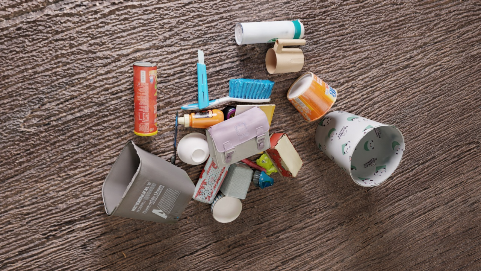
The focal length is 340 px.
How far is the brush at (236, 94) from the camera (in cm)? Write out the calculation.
Opposite edges: (181, 106), (269, 96)
Real size across the line of sight ≈ 29.5 cm
Apparent size = √((269 - 181)² + (106 - 96)²) = 89 px
Distance = focal length × real size / apparent size = 340 × 29.5 / 89 = 112.7 cm
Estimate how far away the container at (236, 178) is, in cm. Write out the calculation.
Opposite edges: (243, 163), (230, 196)
Real size across the line of sight ≈ 12.9 cm
Apparent size = √((243 - 230)² + (196 - 163)²) = 35 px
Distance = focal length × real size / apparent size = 340 × 12.9 / 35 = 125.3 cm
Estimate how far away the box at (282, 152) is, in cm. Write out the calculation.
Opposite edges: (271, 135), (295, 176)
Real size across the line of sight ≈ 17.7 cm
Apparent size = √((295 - 271)² + (176 - 135)²) = 48 px
Distance = focal length × real size / apparent size = 340 × 17.7 / 48 = 125.4 cm
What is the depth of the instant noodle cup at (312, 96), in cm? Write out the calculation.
Opposite edges: (295, 80), (327, 111)
Real size across the line of sight ≈ 15.6 cm
Apparent size = √((327 - 295)² + (111 - 80)²) = 45 px
Distance = focal length × real size / apparent size = 340 × 15.6 / 45 = 117.9 cm
